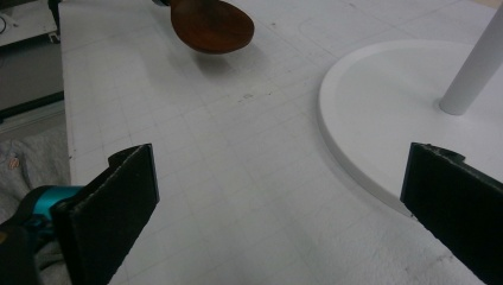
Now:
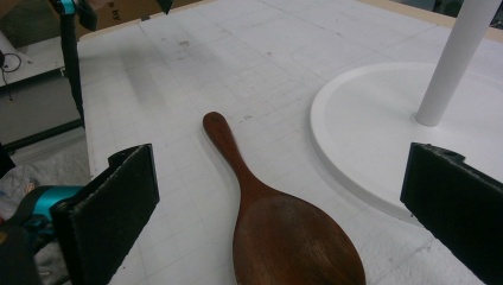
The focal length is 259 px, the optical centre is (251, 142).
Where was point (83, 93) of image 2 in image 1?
[64, 61]
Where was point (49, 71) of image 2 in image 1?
[36, 36]
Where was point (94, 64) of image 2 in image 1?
[79, 29]
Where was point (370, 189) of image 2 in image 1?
[387, 186]
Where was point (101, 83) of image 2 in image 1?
[85, 51]
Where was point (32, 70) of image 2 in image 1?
[18, 34]
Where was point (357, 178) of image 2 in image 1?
[372, 173]
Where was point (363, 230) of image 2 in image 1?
[376, 233]
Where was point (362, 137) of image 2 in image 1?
[378, 124]
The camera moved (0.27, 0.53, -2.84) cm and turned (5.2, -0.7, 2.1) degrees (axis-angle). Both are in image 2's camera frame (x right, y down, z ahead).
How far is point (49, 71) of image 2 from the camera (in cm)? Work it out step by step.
Match in image 1: (36, 36)
Lens distortion: small
Corrected for the turn = (36, 36) rotated by (-5.2, 0.7, -2.1) degrees = (45, 71)
Disparity in x = 45 − 49 = -4 px, too small to triangulate
Depth by eye ≈ 177.2 cm
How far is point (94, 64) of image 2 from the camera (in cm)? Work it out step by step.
Match in image 1: (79, 29)
Lens distortion: small
Corrected for the turn = (79, 29) rotated by (-5.2, 0.7, -2.1) degrees = (86, 63)
Disparity in x = 86 − 94 = -8 px, too small to triangulate
Depth by eye ≈ 41.6 cm
